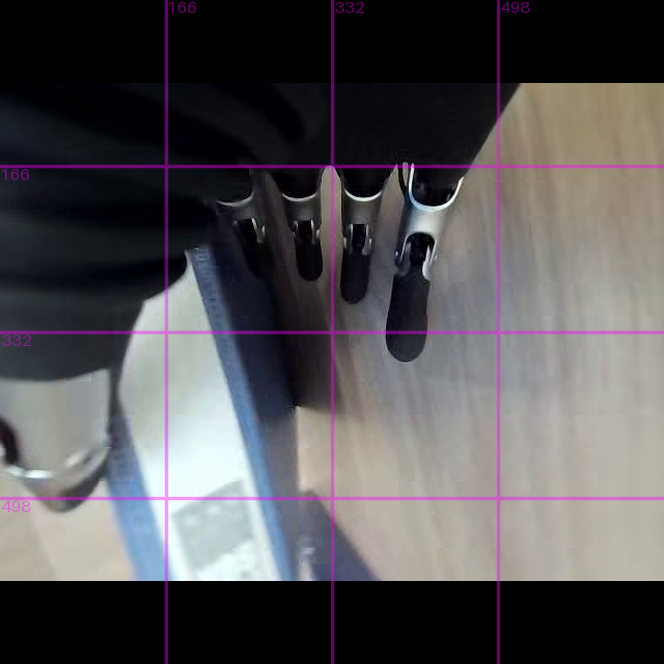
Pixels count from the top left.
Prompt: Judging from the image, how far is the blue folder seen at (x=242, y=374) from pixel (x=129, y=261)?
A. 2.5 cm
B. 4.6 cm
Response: B. 4.6 cm

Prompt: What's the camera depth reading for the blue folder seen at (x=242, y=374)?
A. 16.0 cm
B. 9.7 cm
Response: B. 9.7 cm

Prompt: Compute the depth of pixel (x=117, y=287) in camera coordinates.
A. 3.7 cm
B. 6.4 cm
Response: B. 6.4 cm

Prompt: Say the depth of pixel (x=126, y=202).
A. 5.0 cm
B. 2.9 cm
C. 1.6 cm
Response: A. 5.0 cm

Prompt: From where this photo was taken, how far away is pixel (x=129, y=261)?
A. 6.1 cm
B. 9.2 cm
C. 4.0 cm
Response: A. 6.1 cm

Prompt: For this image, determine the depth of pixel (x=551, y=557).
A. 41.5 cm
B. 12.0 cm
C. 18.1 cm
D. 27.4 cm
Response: B. 12.0 cm

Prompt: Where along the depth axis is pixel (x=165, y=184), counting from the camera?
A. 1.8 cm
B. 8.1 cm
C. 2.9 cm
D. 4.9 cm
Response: D. 4.9 cm

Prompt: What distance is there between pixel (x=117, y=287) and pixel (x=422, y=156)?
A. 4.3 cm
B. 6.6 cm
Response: B. 6.6 cm

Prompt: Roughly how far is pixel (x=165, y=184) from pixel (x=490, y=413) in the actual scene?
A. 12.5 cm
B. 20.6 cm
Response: A. 12.5 cm

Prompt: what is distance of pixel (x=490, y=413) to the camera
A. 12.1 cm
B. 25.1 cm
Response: A. 12.1 cm

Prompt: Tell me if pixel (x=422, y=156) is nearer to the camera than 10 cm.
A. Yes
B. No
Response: A. Yes

